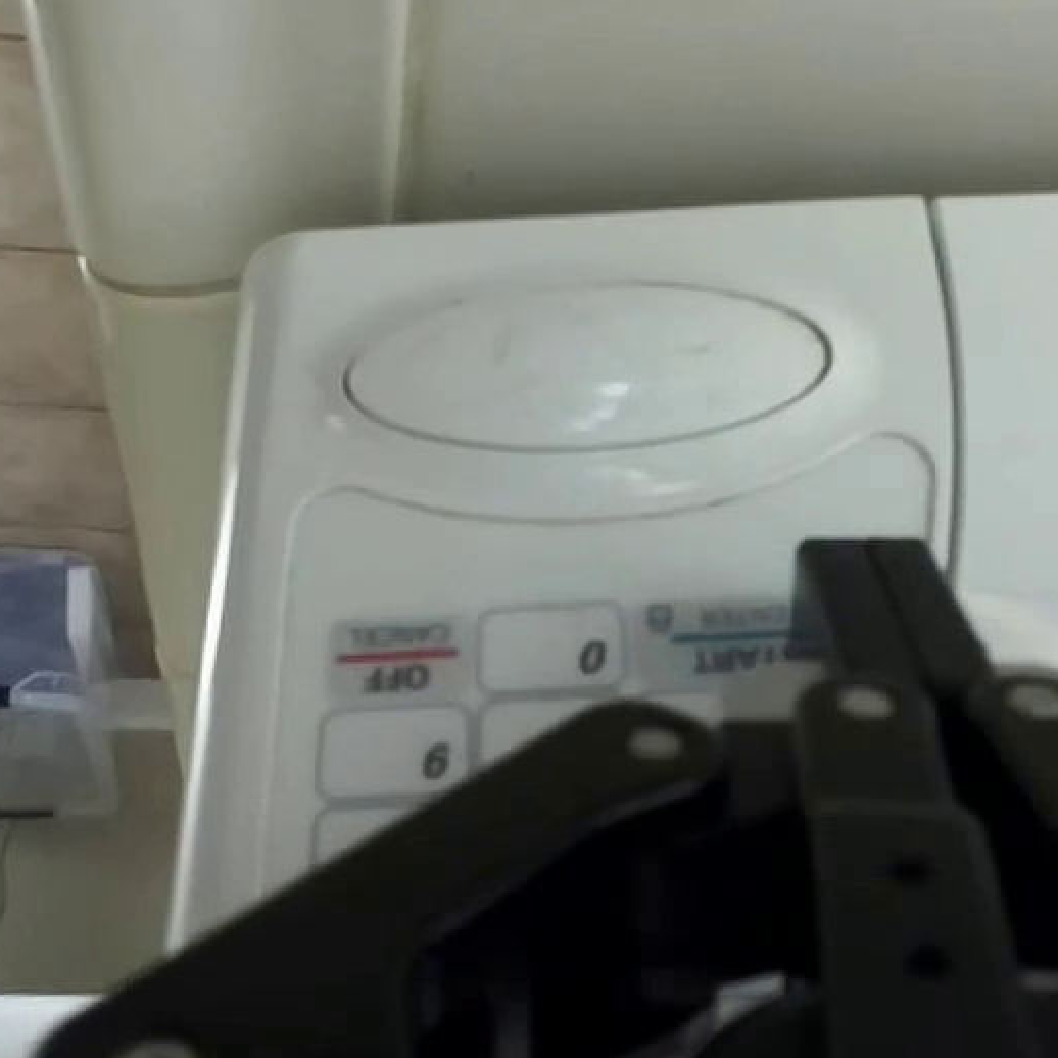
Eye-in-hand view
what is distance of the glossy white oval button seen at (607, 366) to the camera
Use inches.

The range from the camera to the glossy white oval button seen at (607, 366) is 7.8in.

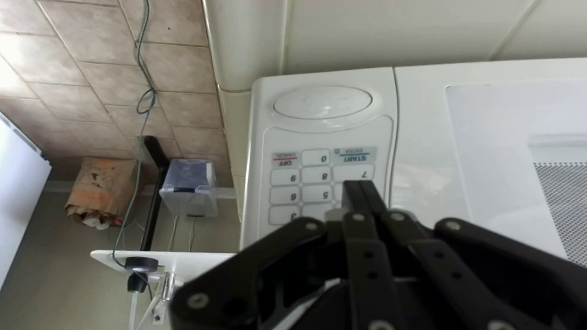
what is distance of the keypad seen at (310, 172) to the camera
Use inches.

The range from the camera to the keypad seen at (310, 172) is 7.8in.

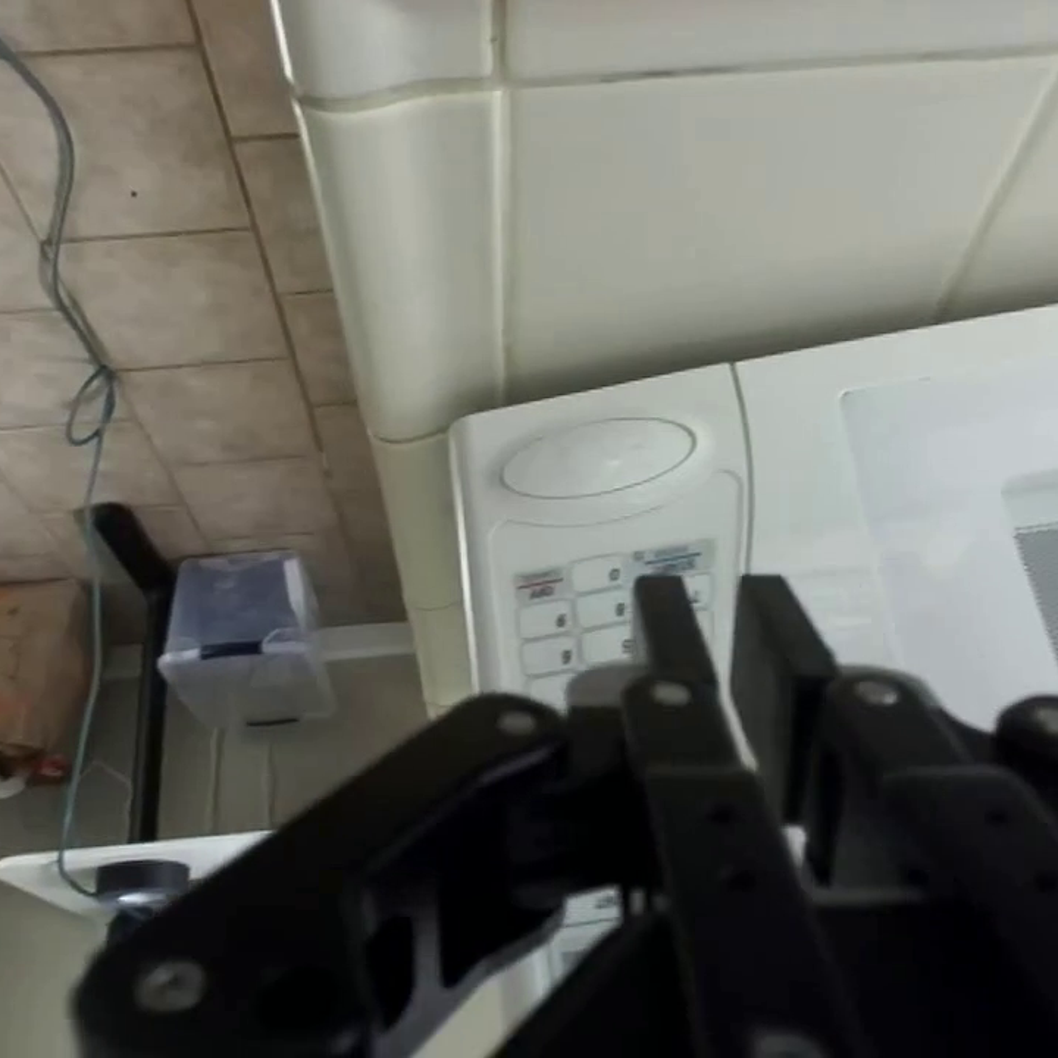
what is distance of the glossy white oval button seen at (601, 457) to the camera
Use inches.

The range from the camera to the glossy white oval button seen at (601, 457) is 13.8in.

